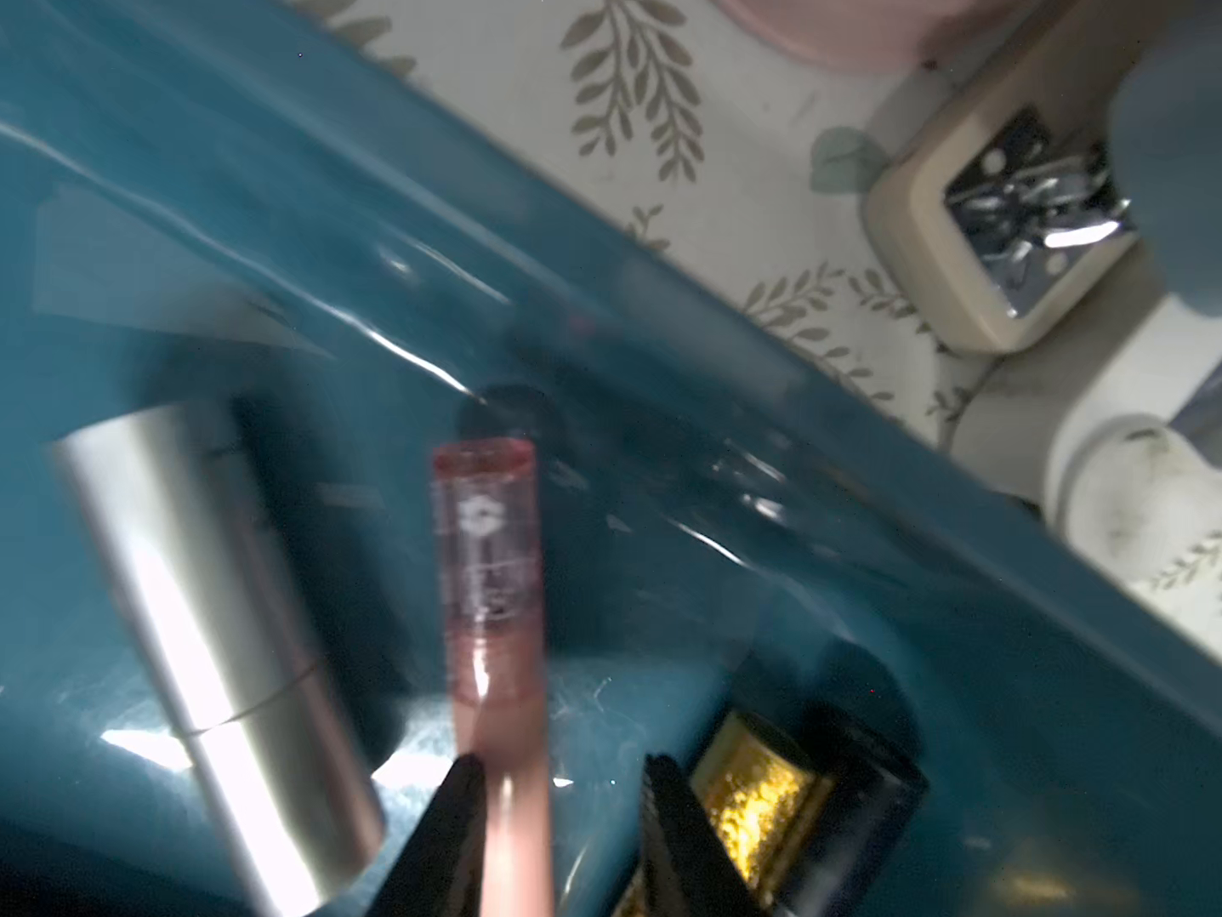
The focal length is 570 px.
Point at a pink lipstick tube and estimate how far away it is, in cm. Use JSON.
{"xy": [485, 565], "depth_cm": 8.7}
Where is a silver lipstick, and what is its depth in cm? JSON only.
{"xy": [213, 601], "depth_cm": 8.3}
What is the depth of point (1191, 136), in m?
0.063
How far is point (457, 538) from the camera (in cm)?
8.7
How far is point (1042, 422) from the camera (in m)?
0.098
